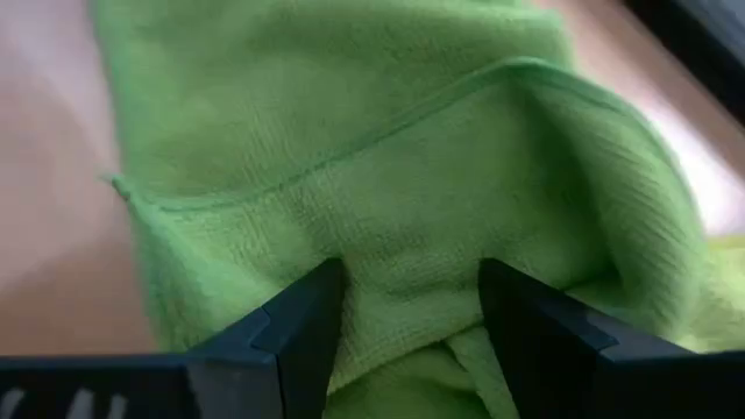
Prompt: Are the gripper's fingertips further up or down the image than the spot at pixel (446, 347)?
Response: Up.

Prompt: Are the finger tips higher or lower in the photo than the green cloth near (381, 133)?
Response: Lower.

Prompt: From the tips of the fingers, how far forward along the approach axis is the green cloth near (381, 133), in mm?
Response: 23 mm.

